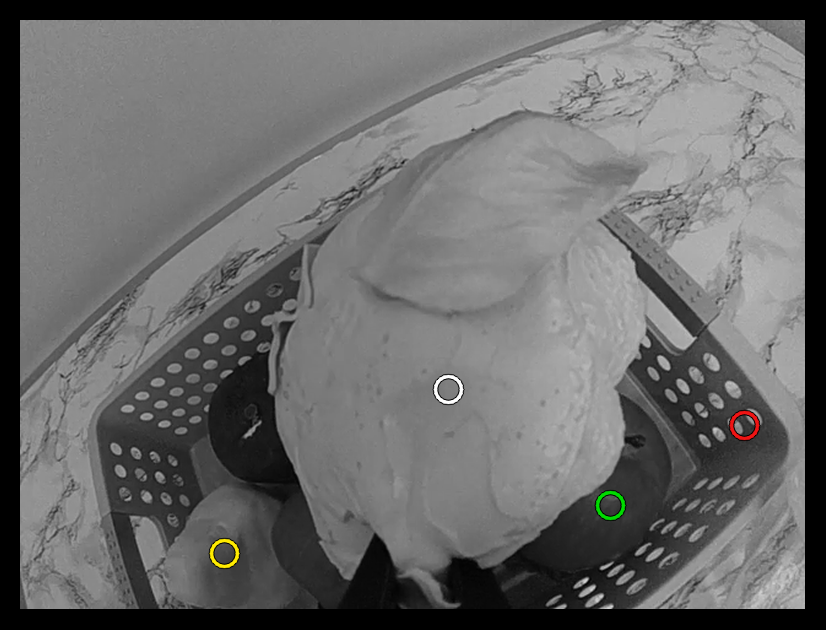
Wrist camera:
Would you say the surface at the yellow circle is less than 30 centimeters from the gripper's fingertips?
Yep
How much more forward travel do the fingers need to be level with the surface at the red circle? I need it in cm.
About 4.1 centimeters
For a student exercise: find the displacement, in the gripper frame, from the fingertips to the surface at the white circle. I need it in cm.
Right: 0.4 centimeters; up: 4.8 centimeters; back: 0.4 centimeters
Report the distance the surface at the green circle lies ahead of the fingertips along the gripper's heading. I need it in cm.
About 2.1 centimeters
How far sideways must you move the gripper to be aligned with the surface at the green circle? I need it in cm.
Right: 6.2 centimeters
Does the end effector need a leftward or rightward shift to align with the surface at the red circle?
Right
